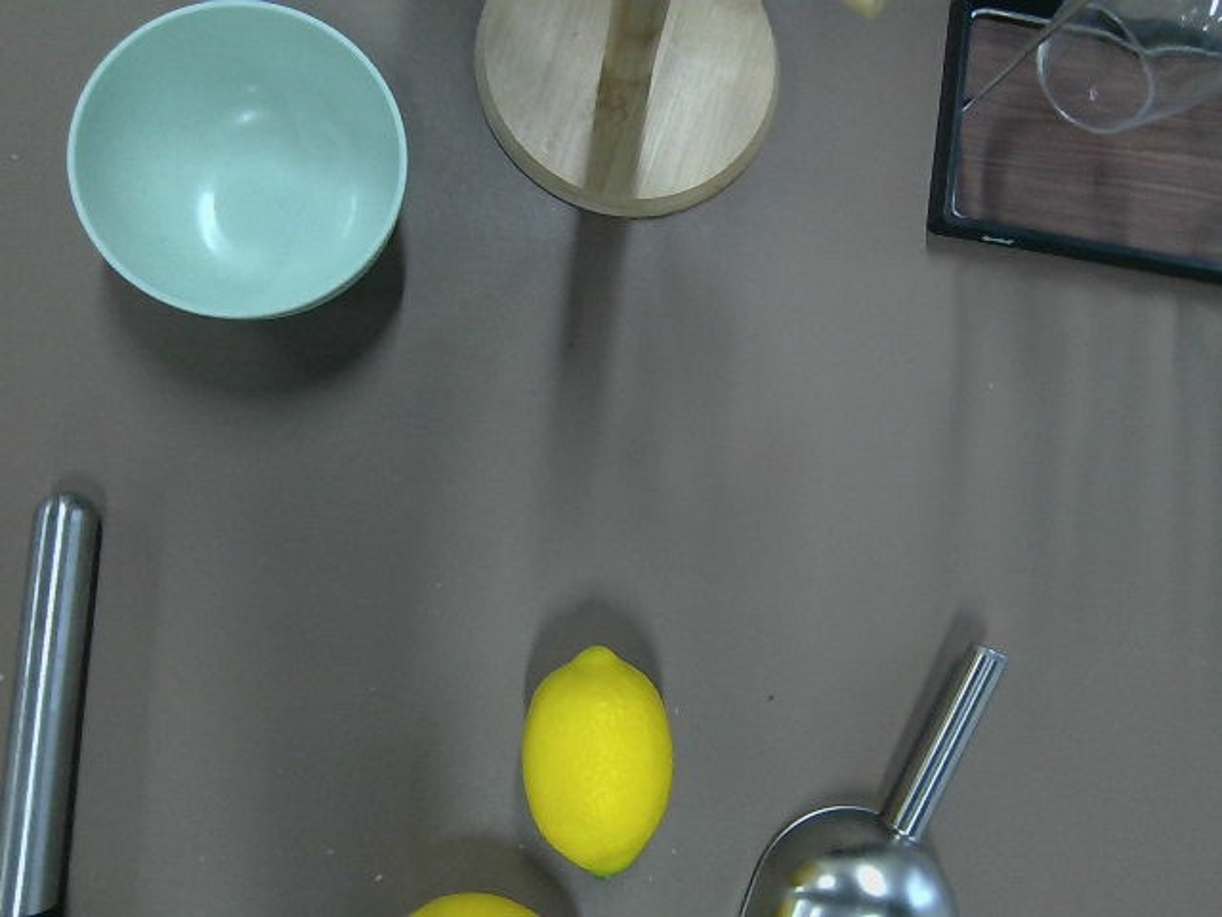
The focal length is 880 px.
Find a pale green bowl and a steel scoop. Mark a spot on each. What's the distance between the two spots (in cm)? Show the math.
Pale green bowl: pixel (239, 144), depth: about 40.8 cm
Steel scoop: pixel (846, 860), depth: about 39.8 cm
Offset across the image: about 42.9 cm
Depth offset = 40.8 - 39.8 = 1.0 cm
Distance = sqrt(offset across the image^2 + depth offset^2) = sqrt(42.9^2 + 1.0^2) = 42.9 cm
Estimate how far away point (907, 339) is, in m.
0.443
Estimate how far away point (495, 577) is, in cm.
41.2
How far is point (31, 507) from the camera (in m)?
0.392
